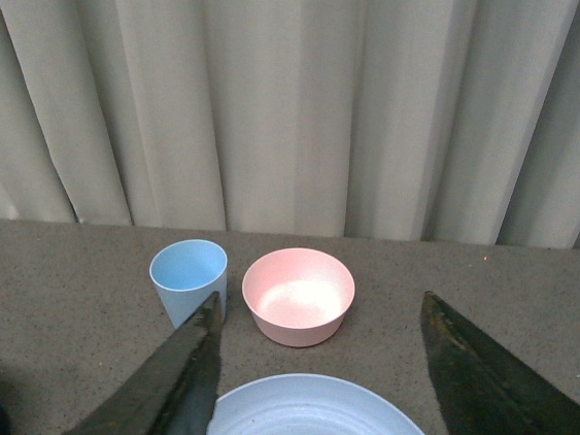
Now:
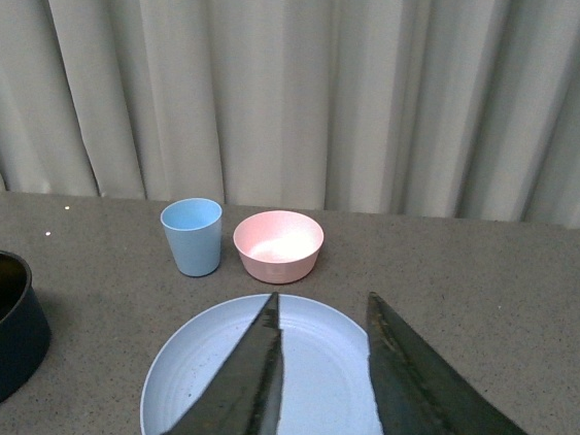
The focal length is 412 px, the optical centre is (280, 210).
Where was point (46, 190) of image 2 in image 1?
[13, 215]
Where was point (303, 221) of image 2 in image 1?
[326, 262]
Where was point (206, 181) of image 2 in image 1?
[204, 205]
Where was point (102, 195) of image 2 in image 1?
[80, 221]
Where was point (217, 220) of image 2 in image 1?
[222, 273]
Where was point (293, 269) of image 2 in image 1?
[318, 331]
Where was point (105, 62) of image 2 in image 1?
[74, 66]
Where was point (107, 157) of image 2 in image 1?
[83, 179]
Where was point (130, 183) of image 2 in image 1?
[112, 208]
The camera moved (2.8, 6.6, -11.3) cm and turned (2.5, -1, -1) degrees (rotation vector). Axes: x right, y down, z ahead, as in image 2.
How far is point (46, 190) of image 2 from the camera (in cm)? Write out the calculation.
In image 1: (13, 215)
Lens distortion: small
Corrected for the turn = (13, 215) rotated by (-2.5, 1, 1) degrees = (23, 228)
Disparity in y = 228 - 190 = 38 px
Pixels from centre = 228 - 210 = 18 px
Depth = (focal length * move down - pixels from centre * move ahead) / disparity = (412 * 6.6 - 18 * (-11.3)) / 38 = (2719.2 - (-203.4)) / 38 = 2922.6 / 38 = 76.9 cm
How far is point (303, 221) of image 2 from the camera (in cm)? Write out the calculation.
In image 1: (326, 262)
Lens distortion: small
Corrected for the turn = (326, 262) rotated by (-2.5, 1, 1) degrees = (333, 281)
Disparity in y = 281 - 221 = 60 px
Pixels from centre = 281 - 210 = 71 px
Depth = (focal length * move down - pixels from centre * move ahead) / disparity = (412 * 6.6 - 71 * (-11.3)) / 60 = (2719.2 - (-802.3)) / 60 = 3521.5 / 60 = 58.7 cm
